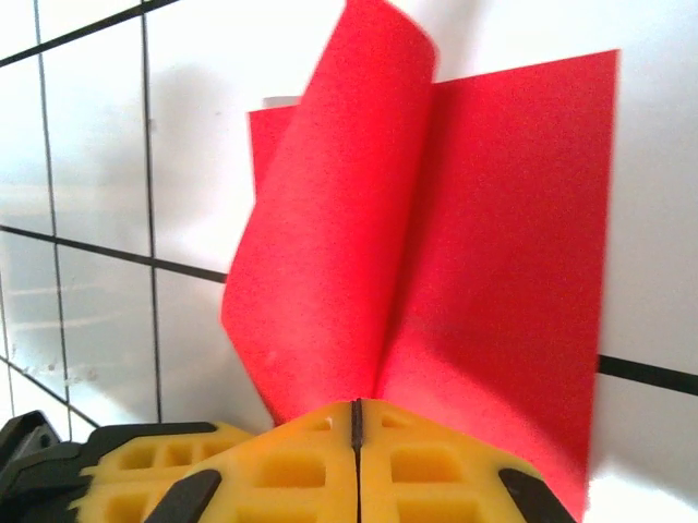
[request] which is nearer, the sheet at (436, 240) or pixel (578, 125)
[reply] Pixel (578, 125)
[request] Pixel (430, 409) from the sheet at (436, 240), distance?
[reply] About 0.044 m
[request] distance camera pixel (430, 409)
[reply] About 0.113 m
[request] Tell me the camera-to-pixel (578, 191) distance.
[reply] About 0.087 m
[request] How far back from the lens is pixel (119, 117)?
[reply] About 0.185 m
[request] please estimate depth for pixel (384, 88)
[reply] About 0.091 m
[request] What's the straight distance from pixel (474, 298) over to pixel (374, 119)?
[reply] About 0.047 m
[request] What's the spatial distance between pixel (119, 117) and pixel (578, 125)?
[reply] About 0.180 m
